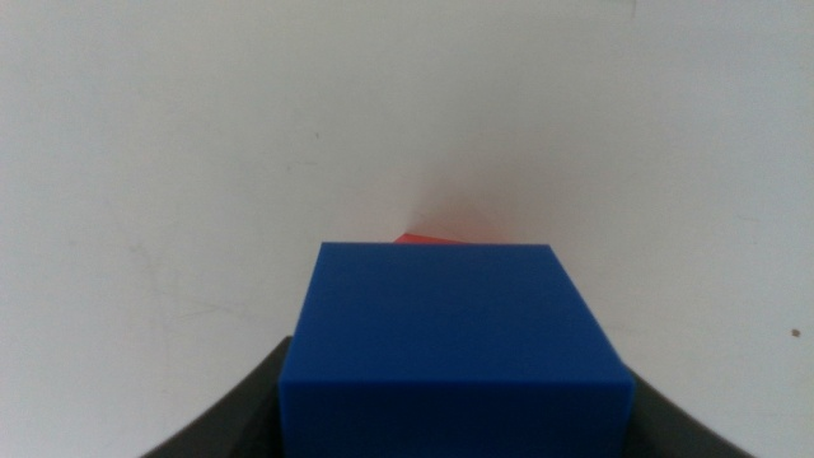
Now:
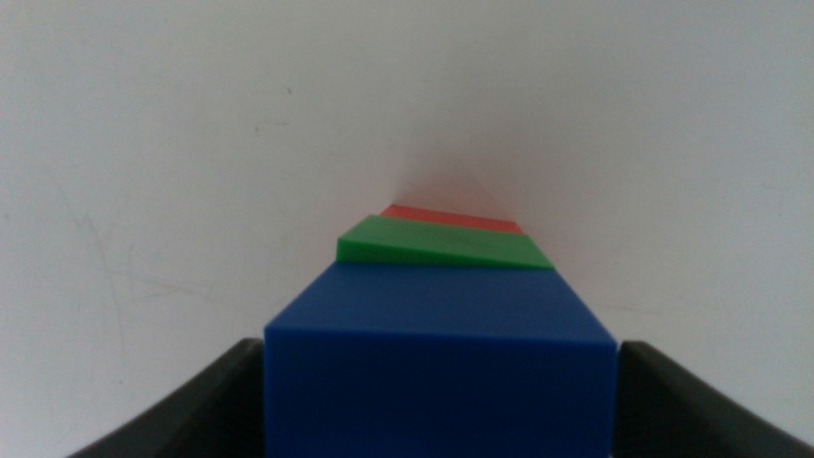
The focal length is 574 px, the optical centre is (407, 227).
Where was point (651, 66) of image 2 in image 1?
[633, 113]
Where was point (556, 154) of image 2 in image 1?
[549, 190]
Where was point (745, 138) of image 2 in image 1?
[720, 175]
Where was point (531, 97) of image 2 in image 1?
[526, 140]
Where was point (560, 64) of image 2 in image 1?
[551, 111]
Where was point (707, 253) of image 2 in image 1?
[689, 278]
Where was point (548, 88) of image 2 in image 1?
[541, 132]
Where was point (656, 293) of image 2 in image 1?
[643, 314]
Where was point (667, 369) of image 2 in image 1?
on the gripper
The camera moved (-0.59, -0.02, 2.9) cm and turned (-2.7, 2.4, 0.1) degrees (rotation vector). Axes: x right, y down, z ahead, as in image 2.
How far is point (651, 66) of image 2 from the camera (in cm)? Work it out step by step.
Match in image 1: (633, 113)
Lens distortion: small
Without the rotation = (633, 113) rotated by (2.7, -2.4, -0.1) degrees = (608, 86)
Shift in x = 608 - 651 = -43 px
Pixels from centre = 608 - 407 = 201 px
Depth = (focal length * move right - pixels from centre * move ahead) / shift = (574 * (-0.59) - 201 * 2.9) / (-43) = (-338.66 - 582.9) / (-43) = -921.56 / (-43) = 21.4 cm
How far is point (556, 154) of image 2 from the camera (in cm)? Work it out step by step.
Match in image 1: (549, 190)
Lens distortion: small
Without the rotation = (549, 190) rotated by (2.7, -2.4, -0.1) degrees = (524, 163)
Shift in x = 524 - 556 = -32 px
Pixels from centre = 524 - 407 = 117 px
Depth = (focal length * move right - pixels from centre * move ahead) / shift = (574 * (-0.59) - 117 * 2.9) / (-32) = (-338.66 - 339.3) / (-32) = -677.96 / (-32) = 21.2 cm
